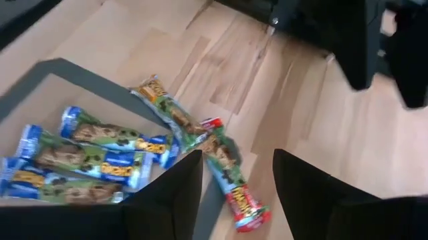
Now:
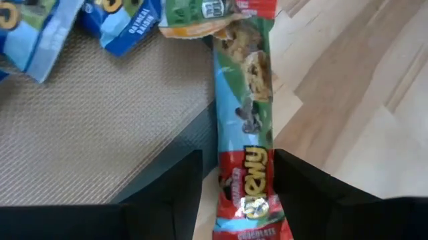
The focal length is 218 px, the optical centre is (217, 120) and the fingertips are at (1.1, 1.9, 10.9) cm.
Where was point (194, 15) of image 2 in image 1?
[195, 143]
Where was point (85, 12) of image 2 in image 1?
[153, 158]
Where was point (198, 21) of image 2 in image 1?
[197, 145]
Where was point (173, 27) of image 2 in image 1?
[187, 149]
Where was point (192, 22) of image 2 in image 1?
[195, 146]
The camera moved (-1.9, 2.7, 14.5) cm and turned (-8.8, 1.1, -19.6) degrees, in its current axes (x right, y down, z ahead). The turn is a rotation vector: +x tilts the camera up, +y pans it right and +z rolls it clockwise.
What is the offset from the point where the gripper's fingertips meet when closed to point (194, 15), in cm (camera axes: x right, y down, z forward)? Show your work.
Match in image 1: (195, 143)
Lens distortion: small
With the camera's turn undone = (195, 143) rotated by (8.8, -1.1, 19.6) degrees = (190, 101)
Shift in y = 101 - 15 = 86 px
Pixels from centre = 101 - 120 = -19 px
Depth = (focal length · move down - pixels from centre · move ahead) / shift = (218 · 2.7 - (-19) · 14.5) / 86 = (588.6 - (-275.5)) / 86 = 864.1 / 86 = 10.0 cm
Right of the camera = (x - centre x) · depth / focal length = (194 - 217) · 10.0 / 218 = -1.1 cm
Down from the camera = (y - centre y) · depth / focal length = (15 - 120) · 10.0 / 218 = -4.8 cm
From the fingertips = (right, down, depth) - fingertips = (-1.1, -4.8, 10.0) - (1.1, 1.9, 10.9) = (-2.2, -6.7, -0.9) cm
Between the fingers? no
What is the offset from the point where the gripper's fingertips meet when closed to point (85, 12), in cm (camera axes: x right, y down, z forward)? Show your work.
Match in image 1: (153, 158)
Lens distortion: small
With the camera's turn undone = (153, 158) rotated by (8.8, -1.1, 19.6) degrees = (146, 101)
Shift in y = 101 - 12 = 89 px
Pixels from centre = 101 - 120 = -19 px
Depth = (focal length · move down - pixels from centre · move ahead) / shift = (218 · 2.7 - (-19) · 14.5) / 89 = (588.6 - (-275.5)) / 89 = 864.1 / 89 = 9.7 cm
Right of the camera = (x - centre x) · depth / focal length = (85 - 217) · 9.7 / 218 = -5.9 cm
Down from the camera = (y - centre y) · depth / focal length = (12 - 120) · 9.7 / 218 = -4.8 cm
From the fingertips = (right, down, depth) - fingertips = (-5.9, -4.8, 9.7) - (1.1, 1.9, 10.9) = (-7.0, -6.7, -1.2) cm
Between the fingers? no
